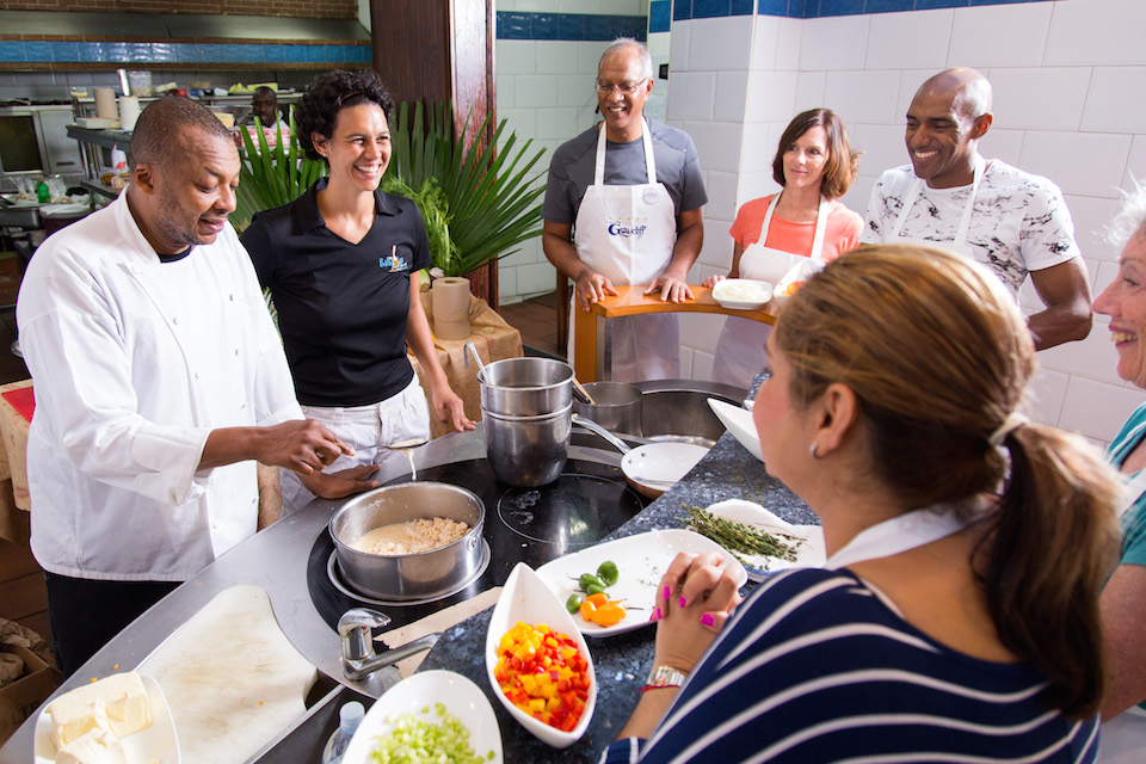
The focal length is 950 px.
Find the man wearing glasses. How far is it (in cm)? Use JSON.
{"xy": [627, 214], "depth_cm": 290.7}
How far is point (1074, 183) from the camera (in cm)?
280.4
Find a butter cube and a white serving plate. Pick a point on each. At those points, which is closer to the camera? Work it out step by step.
Butter cube: at (100, 709), depth ≈ 119.8 cm
White serving plate: at (630, 570), depth ≈ 136.2 cm
Depths: 119.8 < 136.2
Answer: butter cube
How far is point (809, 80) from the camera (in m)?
3.422
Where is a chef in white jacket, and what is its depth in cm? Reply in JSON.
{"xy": [155, 388], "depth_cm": 165.3}
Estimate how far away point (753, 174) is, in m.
3.469
